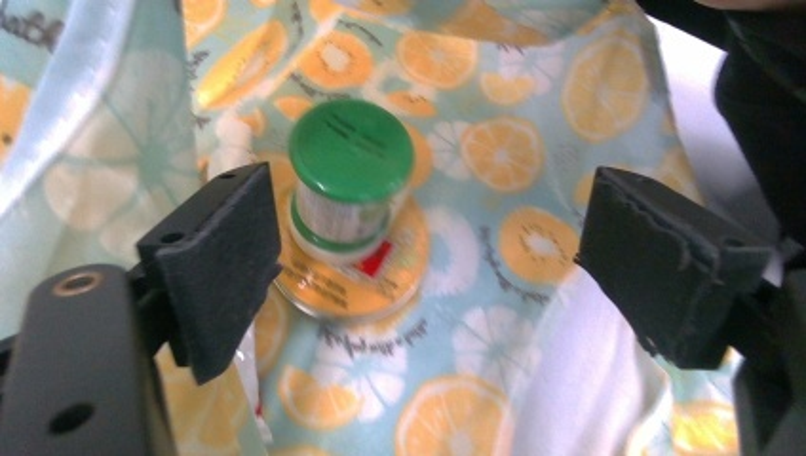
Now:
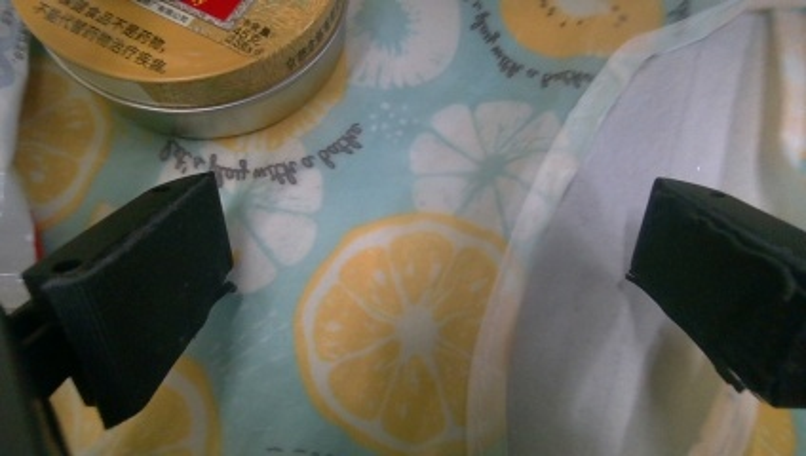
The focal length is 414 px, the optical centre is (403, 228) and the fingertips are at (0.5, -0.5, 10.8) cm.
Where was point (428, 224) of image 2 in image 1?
[464, 382]
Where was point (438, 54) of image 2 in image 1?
[466, 275]
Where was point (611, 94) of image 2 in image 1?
[559, 314]
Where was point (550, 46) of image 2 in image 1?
[527, 273]
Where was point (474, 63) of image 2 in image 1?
[485, 281]
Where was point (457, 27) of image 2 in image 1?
[476, 258]
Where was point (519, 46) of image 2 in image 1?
[510, 271]
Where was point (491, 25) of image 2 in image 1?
[495, 258]
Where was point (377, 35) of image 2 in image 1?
[433, 263]
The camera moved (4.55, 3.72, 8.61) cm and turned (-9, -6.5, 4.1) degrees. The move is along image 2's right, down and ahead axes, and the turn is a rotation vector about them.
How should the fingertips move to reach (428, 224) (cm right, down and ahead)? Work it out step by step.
In image 1: (464, 382)
Lens distortion: small
With the camera's turn undone = (464, 382) rotated by (9, 6.5, -4.1) degrees = (518, 308)
Disparity in x = 518 - 428 = 90 px
Pixels from centre = 518 - 403 = 115 px
Depth = (focal length · move right - pixels from centre · move ahead) / disparity = (414 · 4.55 - 115 · 8.61) / 90 = (1883.7 - 990.15) / 90 = 893.55 / 90 = 9.9 cm
Right of the camera = (x - centre x) · depth / focal length = (428 - 403) · 9.9 / 414 = 0.6 cm
Down from the camera = (y - centre y) · depth / focal length = (224 - 228) · 9.9 / 414 = -0.1 cm
From the fingertips = (right, down, depth) - fingertips = (0.6, -0.1, 9.9) - (0.5, -0.5, 10.8) = (0.1, 0.4, -0.9) cm
Between the fingers? yes
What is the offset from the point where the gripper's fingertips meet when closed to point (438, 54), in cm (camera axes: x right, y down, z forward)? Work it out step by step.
In image 1: (466, 275)
Lens distortion: small
With the camera's turn undone = (466, 275) rotated by (9, 6.5, -4.1) degrees = (516, 204)
Disparity in y = 204 - 54 = 150 px
Pixels from centre = 204 - 228 = -24 px
Depth = (focal length · move down - pixels from centre · move ahead) / disparity = (414 · 3.72 - (-24) · 8.61) / 150 = (1540.08 - (-206.64)) / 150 = 1746.72 / 150 = 11.6 cm
Right of the camera = (x - centre x) · depth / focal length = (438 - 403) · 11.6 / 414 = 1.0 cm
Down from the camera = (y - centre y) · depth / focal length = (54 - 228) · 11.6 / 414 = -4.9 cm
From the fingertips = (right, down, depth) - fingertips = (1.0, -4.9, 11.6) - (0.5, -0.5, 10.8) = (0.5, -4.4, 0.8) cm
Between the fingers? no
